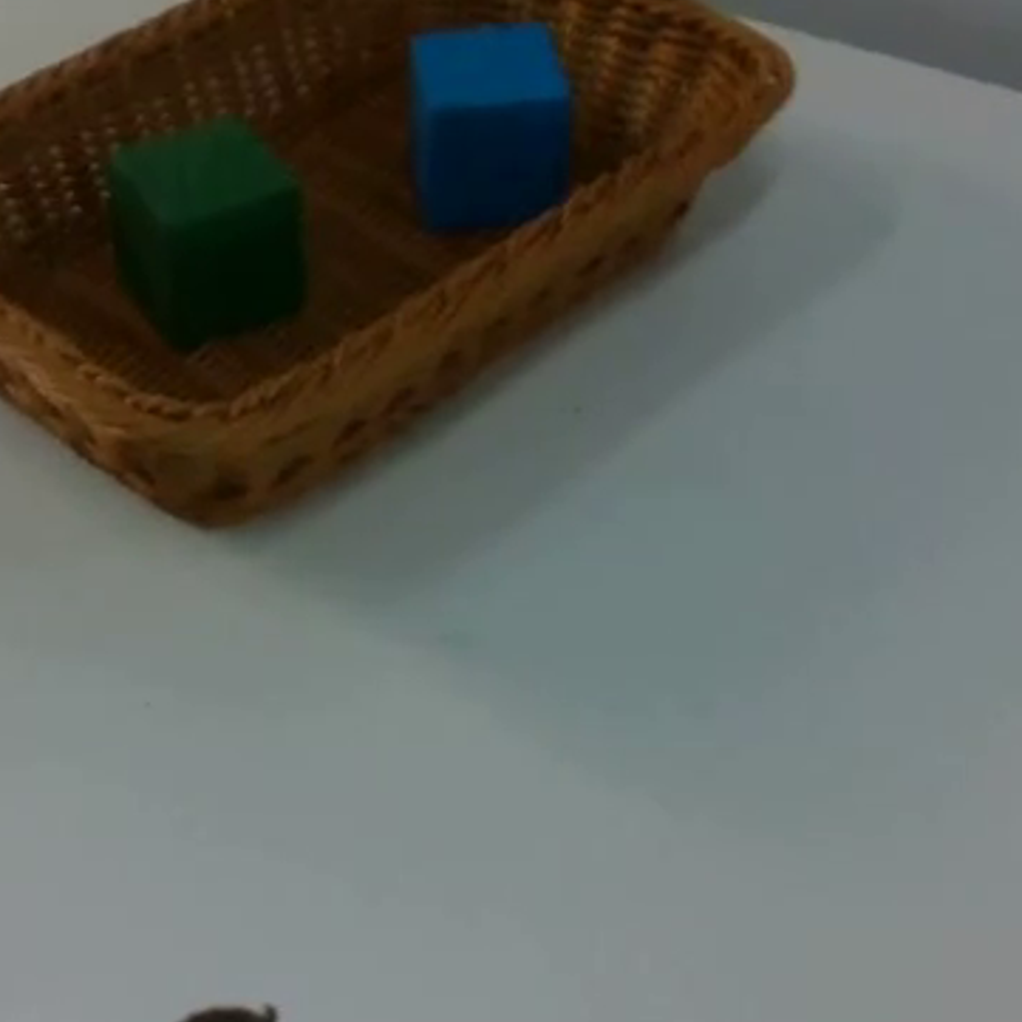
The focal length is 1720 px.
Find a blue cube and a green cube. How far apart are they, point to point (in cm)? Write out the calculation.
Blue cube: at (488, 86), depth: about 59.5 cm
Green cube: at (205, 208), depth: about 55.1 cm
Difference in the image plane: about 10.8 cm
Depth difference = 59.5 - 55.1 = 4.4 cm
Distance = sqrt(difference in the image plane^2 + depth difference^2) = sqrt(10.8^2 + 4.4^2) = 11.7 cm
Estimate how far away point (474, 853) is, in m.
0.46
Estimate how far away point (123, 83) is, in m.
0.61
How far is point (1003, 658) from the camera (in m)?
0.51
